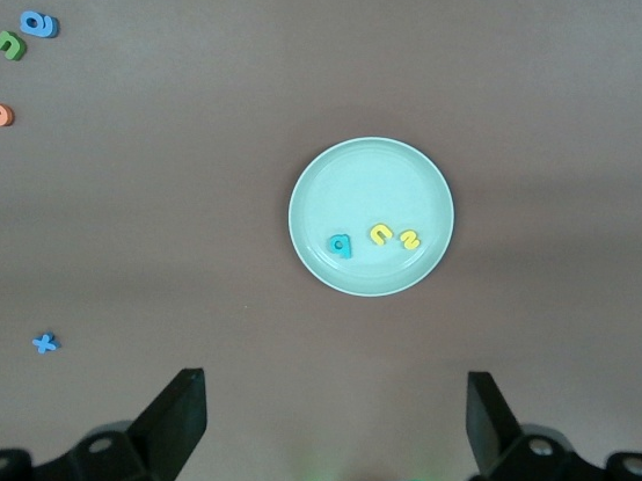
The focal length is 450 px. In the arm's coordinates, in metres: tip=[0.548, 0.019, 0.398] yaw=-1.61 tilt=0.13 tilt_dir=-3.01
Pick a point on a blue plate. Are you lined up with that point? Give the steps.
Blue plate: pixel (369, 182)
Spot straight below the gripper: (350, 188)
Offset right in the image ≈ 0.023 m
Offset up in the image ≈ 0.007 m
Image right, in the arm's axes = (cos(yaw), sin(yaw)) = (cos(-1.61), sin(-1.61)) = (-0.039, -0.999)
Image up, in the arm's axes = (-sin(yaw), cos(yaw)) = (0.999, -0.039)
Move = offset right × image right + offset up × image up = 0.023 × (-0.039, -0.999) + 0.007 × (0.999, -0.039) = (0.006, -0.023) m
Goal = tip + move = (0.548, 0.019) + (0.006, -0.023) = (0.554, -0.004) m
Length of the move = √(0.006² + (-0.023)²) = 0.024 m
Lined up (within 0.02 m)? 0.024 ≥ 0.02, so no
